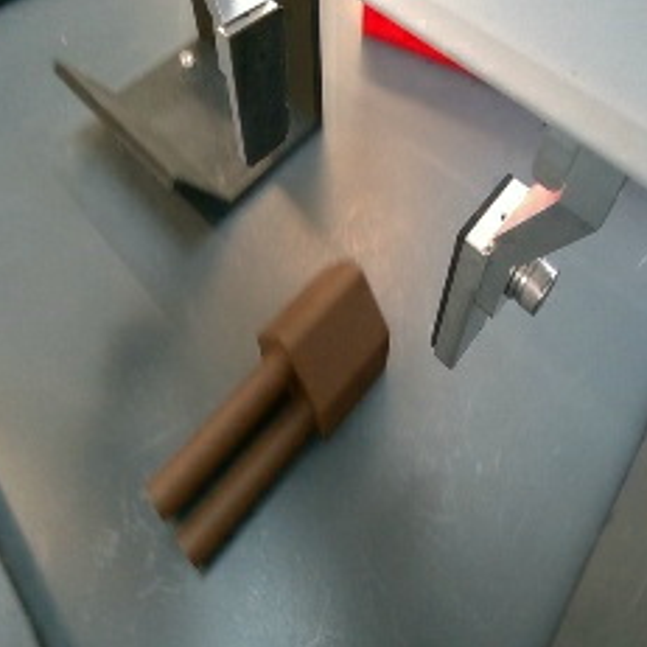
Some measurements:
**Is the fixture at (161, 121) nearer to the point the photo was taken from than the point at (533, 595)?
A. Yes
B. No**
B.

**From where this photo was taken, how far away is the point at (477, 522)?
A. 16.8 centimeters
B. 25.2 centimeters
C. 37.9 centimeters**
A.

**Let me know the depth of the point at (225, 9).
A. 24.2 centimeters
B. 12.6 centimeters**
B.

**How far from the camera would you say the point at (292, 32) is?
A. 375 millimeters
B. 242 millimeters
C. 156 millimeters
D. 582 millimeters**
B.

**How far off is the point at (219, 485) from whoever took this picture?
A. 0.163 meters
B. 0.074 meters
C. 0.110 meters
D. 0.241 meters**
A.

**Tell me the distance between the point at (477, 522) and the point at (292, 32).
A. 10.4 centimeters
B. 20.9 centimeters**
B.

